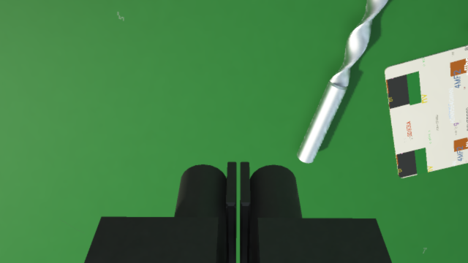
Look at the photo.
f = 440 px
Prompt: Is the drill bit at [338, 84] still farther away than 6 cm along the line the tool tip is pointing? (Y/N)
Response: Y.

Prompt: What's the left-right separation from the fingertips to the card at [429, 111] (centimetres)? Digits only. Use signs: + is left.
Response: -11.7

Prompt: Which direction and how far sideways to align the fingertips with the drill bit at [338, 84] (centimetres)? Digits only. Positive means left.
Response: -5.7

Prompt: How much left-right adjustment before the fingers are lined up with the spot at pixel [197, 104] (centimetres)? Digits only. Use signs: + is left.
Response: 2.5

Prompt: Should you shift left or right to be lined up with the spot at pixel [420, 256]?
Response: right

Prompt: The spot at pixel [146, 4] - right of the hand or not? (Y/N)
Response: N.

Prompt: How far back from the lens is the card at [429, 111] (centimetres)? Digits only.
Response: 27.3

